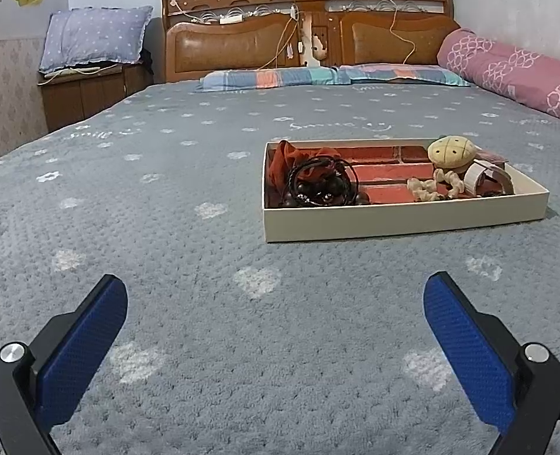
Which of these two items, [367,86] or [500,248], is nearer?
[500,248]

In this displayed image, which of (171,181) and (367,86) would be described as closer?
(171,181)

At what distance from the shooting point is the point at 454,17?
1789 mm

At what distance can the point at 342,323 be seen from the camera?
24.8 cm

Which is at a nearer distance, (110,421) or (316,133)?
(110,421)

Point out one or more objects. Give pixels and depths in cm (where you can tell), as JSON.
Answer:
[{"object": "white band", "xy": [487, 178]}, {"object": "orange scrunchie", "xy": [288, 158], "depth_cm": 39.6}, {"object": "bedside cabinet", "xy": [92, 90], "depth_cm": 168.7}, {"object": "wooden headboard", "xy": [309, 32], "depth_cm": 180.2}, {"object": "yellow plush charm", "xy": [449, 152], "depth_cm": 39.4}, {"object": "shallow cream tray", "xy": [402, 222], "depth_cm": 33.9}]

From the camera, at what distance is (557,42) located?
98.2 centimetres

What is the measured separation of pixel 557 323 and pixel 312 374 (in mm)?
187

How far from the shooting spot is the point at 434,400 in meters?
0.176

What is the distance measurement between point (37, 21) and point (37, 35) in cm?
9.0

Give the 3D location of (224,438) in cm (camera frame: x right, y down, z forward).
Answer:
(-2.7, 11.1, 16.4)

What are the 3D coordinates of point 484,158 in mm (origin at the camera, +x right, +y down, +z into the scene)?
(265, -81, 409)

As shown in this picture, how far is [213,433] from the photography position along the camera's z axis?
16.8 centimetres

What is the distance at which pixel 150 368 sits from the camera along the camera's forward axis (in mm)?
210

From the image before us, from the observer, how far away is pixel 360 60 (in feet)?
5.986

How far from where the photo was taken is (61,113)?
5.732ft

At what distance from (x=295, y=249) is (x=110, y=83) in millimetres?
1795

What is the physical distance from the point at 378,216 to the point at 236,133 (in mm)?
521
